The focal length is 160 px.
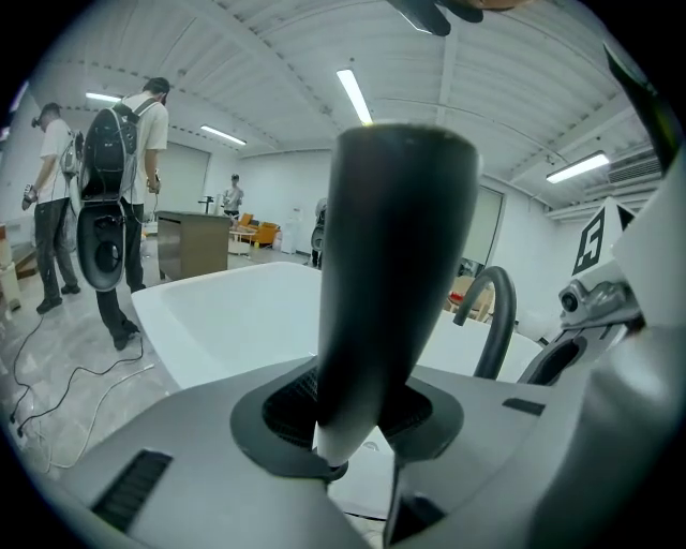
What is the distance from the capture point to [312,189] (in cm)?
378.2

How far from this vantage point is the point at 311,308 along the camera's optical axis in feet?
2.733

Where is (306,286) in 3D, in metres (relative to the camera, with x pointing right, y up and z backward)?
(-0.192, -0.053, -0.853)

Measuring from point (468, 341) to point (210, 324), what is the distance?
105.8cm

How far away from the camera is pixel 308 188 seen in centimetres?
381.2

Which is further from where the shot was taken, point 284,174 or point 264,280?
point 284,174

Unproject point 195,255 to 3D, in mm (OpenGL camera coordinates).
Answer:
(-1208, 175, -1067)

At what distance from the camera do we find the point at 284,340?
30.61 inches

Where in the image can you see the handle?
(386, 267)

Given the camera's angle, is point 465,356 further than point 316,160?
No

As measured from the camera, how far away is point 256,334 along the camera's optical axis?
0.641 m

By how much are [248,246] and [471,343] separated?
363.0 cm

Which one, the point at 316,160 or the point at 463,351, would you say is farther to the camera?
the point at 316,160

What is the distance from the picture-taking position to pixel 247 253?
299.0cm

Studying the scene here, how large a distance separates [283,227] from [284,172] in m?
1.596

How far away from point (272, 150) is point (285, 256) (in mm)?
3284

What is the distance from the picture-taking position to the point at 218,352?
0.464 m

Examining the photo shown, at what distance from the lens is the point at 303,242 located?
4168 mm
